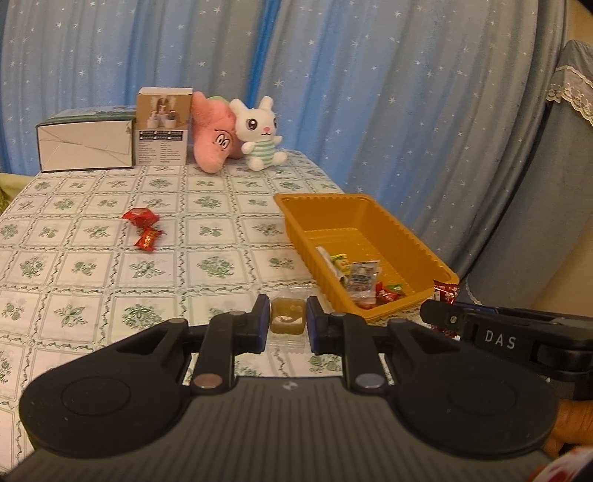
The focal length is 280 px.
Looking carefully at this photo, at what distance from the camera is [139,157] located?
0.600 meters

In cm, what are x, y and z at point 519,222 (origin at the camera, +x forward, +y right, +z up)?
(87.1, 96.9, 5.1)

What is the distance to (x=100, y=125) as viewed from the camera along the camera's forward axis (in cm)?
49.8

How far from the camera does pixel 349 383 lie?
60mm

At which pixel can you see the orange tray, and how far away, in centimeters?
(335,202), 52.5 centimeters

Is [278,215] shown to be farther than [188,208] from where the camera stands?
Yes

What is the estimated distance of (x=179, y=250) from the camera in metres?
0.404

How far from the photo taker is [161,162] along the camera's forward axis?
62.8cm

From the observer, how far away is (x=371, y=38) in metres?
0.744

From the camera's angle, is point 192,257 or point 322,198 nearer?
point 192,257

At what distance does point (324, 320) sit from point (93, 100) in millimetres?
1093

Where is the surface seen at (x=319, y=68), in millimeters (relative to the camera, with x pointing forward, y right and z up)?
(798, 100, 550)

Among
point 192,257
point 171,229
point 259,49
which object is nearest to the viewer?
point 192,257

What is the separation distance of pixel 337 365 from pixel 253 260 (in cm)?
20.4

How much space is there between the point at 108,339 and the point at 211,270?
178 millimetres

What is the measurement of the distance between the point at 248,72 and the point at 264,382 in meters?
0.871

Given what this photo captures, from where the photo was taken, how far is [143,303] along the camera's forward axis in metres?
0.308

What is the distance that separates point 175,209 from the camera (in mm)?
482

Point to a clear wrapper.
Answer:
(288, 320)

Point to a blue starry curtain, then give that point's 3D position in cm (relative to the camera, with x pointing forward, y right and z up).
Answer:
(334, 74), at (83.0, 15.3, 54.9)
